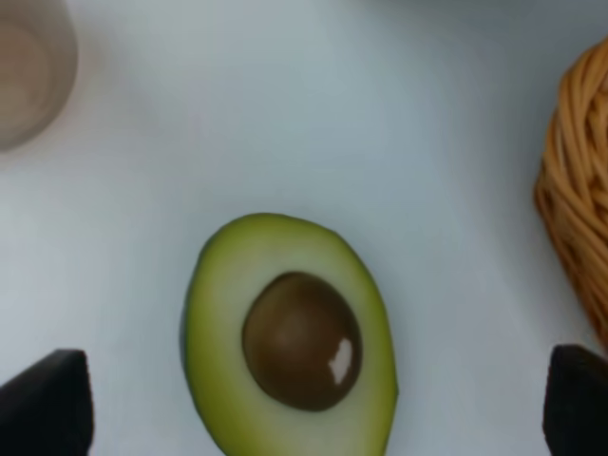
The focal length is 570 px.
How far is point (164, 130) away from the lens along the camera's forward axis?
0.626 feet

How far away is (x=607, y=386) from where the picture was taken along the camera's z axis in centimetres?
9.1

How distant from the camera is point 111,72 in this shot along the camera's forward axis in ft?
0.616

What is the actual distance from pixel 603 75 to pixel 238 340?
0.387 feet

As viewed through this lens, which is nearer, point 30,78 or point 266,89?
point 30,78

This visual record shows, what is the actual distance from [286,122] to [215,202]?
0.038m

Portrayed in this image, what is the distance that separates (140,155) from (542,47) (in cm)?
15.8

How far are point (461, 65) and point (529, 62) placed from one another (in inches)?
1.14

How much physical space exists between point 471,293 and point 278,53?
0.367 feet

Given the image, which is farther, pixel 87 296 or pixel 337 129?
pixel 337 129

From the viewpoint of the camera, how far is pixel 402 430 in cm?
20.5

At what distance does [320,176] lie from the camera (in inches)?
7.97

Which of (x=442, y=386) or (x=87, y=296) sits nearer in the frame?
(x=87, y=296)

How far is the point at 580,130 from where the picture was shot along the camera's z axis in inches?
5.71

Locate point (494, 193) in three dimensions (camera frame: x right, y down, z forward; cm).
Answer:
(7.3, -1.5, 21.8)

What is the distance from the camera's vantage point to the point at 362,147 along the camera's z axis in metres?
0.207

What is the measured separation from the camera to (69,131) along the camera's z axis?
18.4 cm

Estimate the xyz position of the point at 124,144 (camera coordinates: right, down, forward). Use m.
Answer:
(-0.058, -0.029, 0.188)

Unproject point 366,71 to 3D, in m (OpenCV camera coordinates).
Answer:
(0.023, -0.058, 0.208)

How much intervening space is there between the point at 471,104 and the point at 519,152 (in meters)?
0.026

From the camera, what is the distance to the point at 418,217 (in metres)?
0.211
